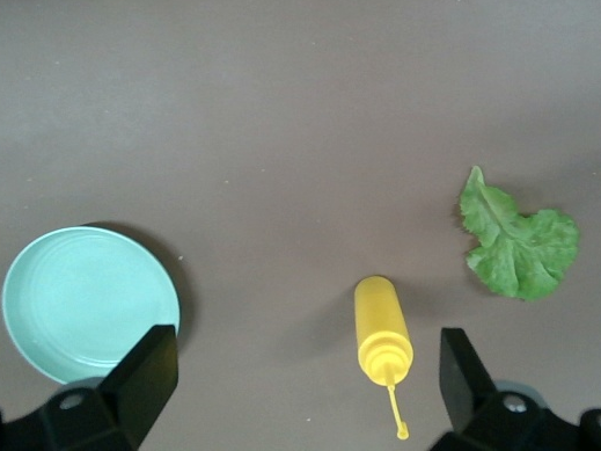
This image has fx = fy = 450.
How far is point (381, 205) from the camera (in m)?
0.505
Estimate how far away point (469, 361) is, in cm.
12.4
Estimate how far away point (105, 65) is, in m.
0.478
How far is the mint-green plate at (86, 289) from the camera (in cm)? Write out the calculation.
Real size ≈ 19.0 cm
Edge pixels: (14, 343), (151, 255)
Size in the image = sqrt((151 - 14)^2 + (343 - 255)^2) = 163 px
Depth = focal length * real size / size in the image = 450 * 19.0 / 163 = 52.5 cm
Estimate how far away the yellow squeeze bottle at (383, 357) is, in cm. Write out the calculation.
Real size ≈ 4.6 cm
Edge pixels: (359, 360), (412, 355)
Size in the image = sqrt((412 - 359)^2 + (360 - 355)^2) = 53 px
Depth = focal length * real size / size in the image = 450 * 4.6 / 53 = 39.1 cm
